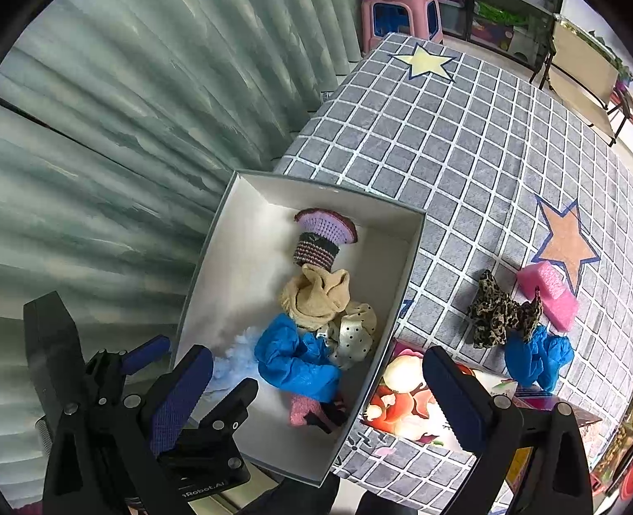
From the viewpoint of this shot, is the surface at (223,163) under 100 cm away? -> yes
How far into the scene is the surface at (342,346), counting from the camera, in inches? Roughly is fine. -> 9
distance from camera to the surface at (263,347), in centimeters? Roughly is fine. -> 23
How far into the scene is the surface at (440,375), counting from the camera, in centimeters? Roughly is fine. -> 9
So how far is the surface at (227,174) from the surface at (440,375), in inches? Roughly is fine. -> 32
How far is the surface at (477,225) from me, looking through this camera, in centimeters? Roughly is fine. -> 28
